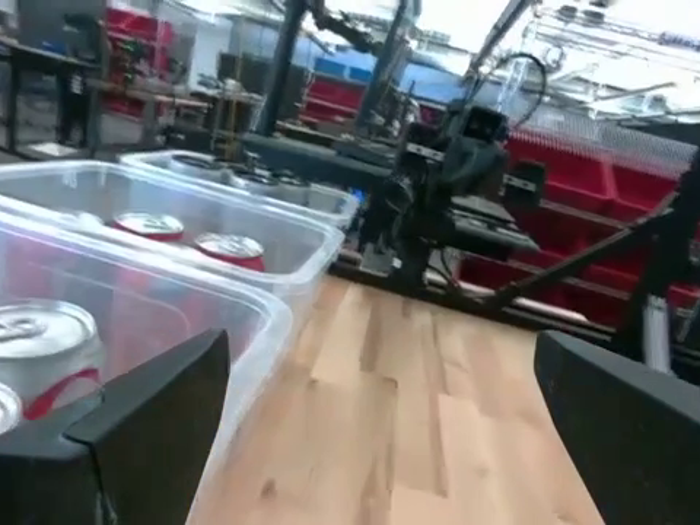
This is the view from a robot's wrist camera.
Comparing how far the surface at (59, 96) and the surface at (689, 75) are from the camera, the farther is the surface at (59, 96).
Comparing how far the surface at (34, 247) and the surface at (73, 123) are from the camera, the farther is the surface at (73, 123).
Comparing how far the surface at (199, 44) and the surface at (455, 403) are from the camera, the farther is the surface at (199, 44).
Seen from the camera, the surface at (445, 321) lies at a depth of 0.70 m.
